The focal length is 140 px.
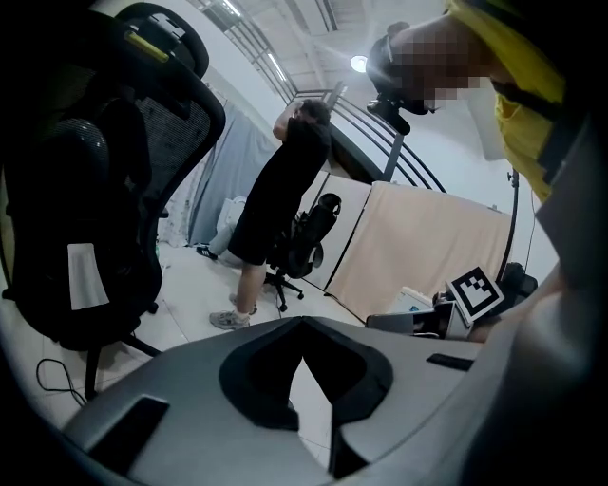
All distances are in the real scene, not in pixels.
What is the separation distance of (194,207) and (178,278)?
85.5 cm

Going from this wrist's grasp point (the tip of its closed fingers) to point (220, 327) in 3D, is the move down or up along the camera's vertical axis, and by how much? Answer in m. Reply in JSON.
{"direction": "down", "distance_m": 0.473}

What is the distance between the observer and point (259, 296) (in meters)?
1.275

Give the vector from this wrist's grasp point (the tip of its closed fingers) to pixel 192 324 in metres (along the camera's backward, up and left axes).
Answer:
(-0.549, -0.429, 0.675)

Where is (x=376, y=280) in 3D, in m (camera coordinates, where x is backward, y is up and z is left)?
(-1.580, -0.444, -0.862)

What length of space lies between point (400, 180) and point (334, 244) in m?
1.429

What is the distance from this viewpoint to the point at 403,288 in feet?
3.407

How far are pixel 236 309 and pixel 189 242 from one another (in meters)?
1.242

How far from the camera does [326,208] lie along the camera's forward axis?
1.081 m

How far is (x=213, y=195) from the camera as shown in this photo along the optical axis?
1.485 meters

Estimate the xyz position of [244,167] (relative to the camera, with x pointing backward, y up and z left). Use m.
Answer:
(-1.680, 1.003, 0.787)

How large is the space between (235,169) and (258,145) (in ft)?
1.656

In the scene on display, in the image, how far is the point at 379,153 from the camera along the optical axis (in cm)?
195.6

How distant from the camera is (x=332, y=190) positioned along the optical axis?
6.963ft

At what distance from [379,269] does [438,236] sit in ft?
2.480

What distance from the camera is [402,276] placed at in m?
1.404

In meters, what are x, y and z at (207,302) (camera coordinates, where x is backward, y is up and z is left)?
(-0.889, -0.432, 0.707)

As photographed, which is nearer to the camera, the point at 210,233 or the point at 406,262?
the point at 406,262

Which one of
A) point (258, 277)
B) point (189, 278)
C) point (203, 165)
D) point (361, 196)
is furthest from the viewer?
point (361, 196)

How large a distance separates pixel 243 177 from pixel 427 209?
90.58 inches

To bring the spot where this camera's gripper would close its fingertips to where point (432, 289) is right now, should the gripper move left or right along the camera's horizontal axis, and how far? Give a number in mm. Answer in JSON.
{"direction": "right", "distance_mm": 1332}

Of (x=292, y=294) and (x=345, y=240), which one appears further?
(x=345, y=240)

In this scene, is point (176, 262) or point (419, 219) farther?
point (419, 219)

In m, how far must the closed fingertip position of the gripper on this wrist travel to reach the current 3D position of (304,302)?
1.557

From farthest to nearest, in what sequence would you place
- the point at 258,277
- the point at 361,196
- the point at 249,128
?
the point at 361,196
the point at 249,128
the point at 258,277

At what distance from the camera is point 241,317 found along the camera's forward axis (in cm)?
77.2

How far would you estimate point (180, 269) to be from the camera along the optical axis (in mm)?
1030
